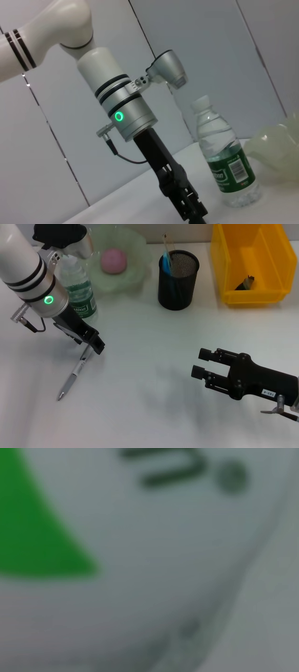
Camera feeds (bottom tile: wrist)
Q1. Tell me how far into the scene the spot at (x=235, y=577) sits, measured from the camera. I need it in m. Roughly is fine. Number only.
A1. 0.21

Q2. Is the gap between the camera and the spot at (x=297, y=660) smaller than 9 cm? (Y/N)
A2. N

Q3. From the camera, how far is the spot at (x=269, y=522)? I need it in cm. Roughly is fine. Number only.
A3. 22

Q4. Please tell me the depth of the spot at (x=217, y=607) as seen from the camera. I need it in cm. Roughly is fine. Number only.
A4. 21

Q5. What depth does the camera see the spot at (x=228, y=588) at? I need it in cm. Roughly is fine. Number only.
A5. 21

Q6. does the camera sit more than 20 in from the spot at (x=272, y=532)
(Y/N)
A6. N

